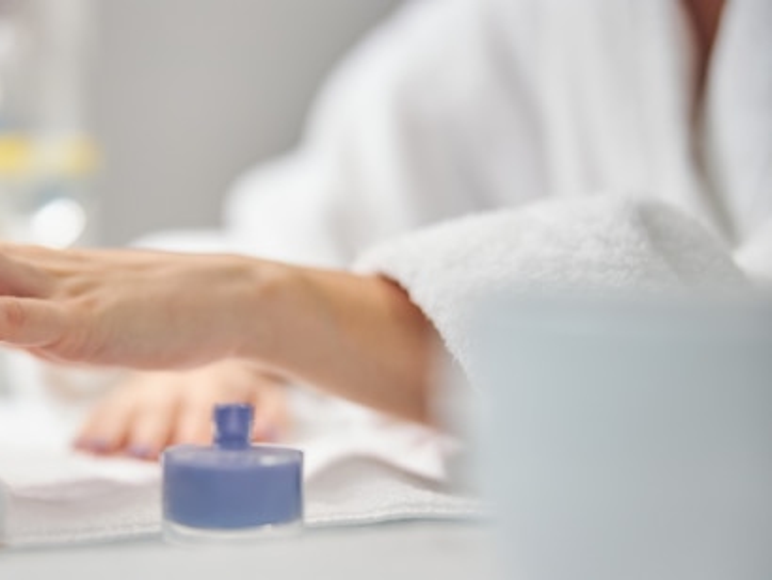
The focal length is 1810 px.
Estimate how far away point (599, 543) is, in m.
0.47
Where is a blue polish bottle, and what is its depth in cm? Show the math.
Pixel: (230, 484)
Edges: (162, 490), (300, 479)
Apparent span = sqrt((300 - 162)**2 + (490 - 479)**2) = 138 px
True span ~ 4.8 cm
Depth = focal length * true span / apparent span = 1810 * 4.8 / 138 = 63.0 cm
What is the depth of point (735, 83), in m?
0.88
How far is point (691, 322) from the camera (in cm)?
46.3
